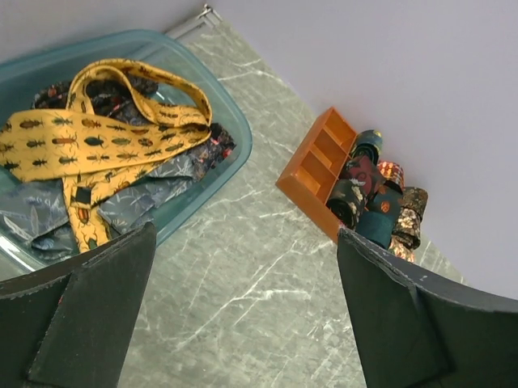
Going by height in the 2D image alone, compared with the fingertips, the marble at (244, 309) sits lower.
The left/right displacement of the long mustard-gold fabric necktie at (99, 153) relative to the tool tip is 192 millimeters to the left.
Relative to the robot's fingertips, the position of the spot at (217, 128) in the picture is higher.
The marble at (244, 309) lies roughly 364 millimeters from the fingertips.
